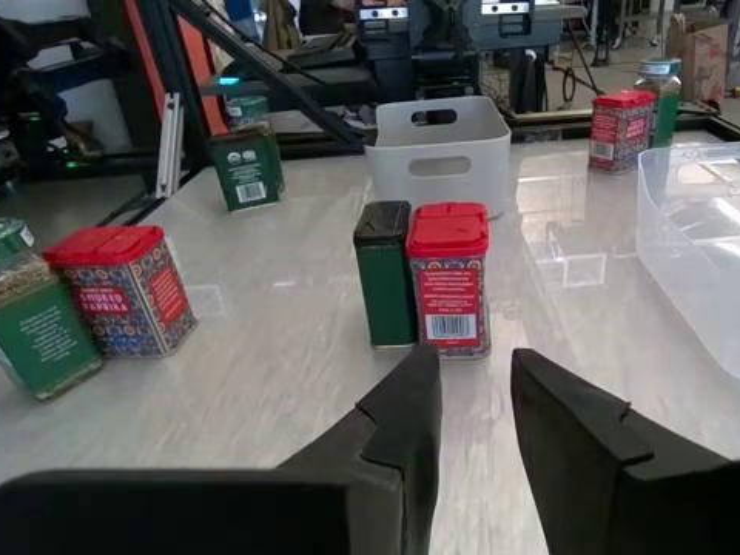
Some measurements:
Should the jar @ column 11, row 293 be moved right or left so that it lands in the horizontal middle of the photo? right
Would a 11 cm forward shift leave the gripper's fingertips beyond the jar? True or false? false
